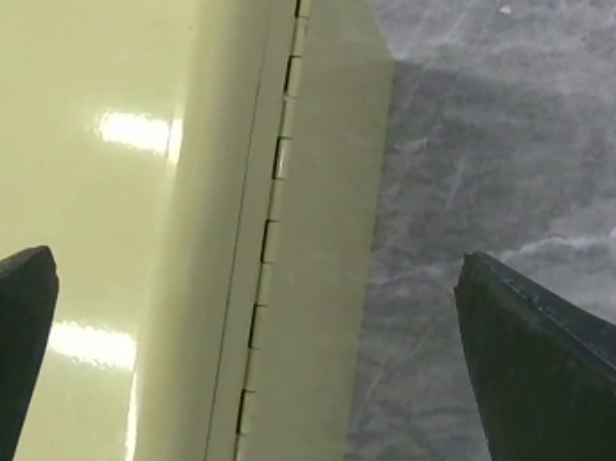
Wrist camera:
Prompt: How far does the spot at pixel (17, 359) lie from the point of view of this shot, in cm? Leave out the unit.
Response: 13

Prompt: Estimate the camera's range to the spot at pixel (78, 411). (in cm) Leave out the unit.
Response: 19

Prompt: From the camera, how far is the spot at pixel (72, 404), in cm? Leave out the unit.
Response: 19

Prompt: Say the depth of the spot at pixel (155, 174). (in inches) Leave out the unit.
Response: 7

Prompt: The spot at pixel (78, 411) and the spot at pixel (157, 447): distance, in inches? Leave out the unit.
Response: 1

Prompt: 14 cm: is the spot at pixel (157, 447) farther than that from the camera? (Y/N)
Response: Y

